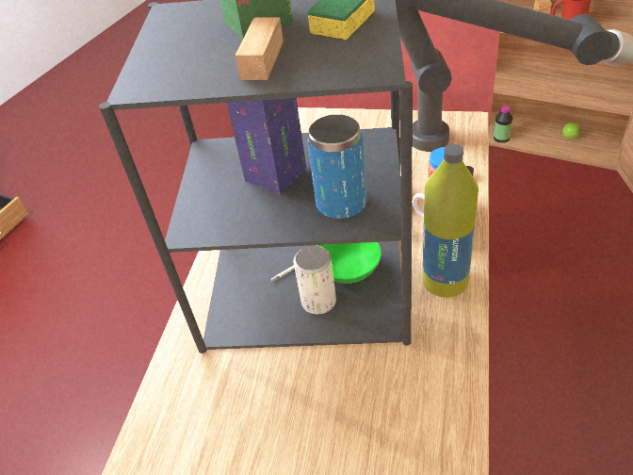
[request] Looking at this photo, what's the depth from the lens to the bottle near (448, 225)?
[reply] 1.043 meters
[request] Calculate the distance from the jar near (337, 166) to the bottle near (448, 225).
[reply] 0.258 meters
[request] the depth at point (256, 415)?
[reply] 1.043 meters
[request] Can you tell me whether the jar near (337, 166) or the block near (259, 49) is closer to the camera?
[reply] the block
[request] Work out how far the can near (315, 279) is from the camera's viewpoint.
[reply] 1.093 meters
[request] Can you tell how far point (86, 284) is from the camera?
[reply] 2.269 meters
